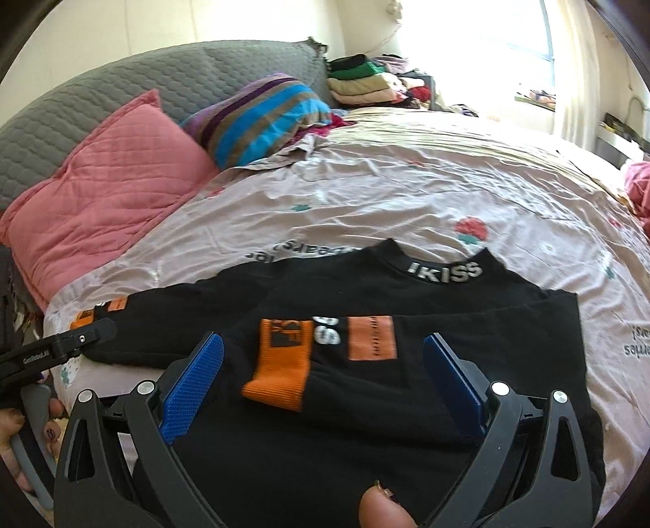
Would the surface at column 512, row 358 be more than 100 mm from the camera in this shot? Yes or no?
Yes.
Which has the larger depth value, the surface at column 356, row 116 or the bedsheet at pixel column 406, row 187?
The surface at column 356, row 116.
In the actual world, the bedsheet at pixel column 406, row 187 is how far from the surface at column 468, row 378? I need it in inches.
17.2 in.
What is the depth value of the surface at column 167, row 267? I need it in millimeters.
364 mm.
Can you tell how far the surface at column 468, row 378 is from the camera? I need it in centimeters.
7.2 cm.
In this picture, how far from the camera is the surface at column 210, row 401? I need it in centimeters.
17.5 cm.
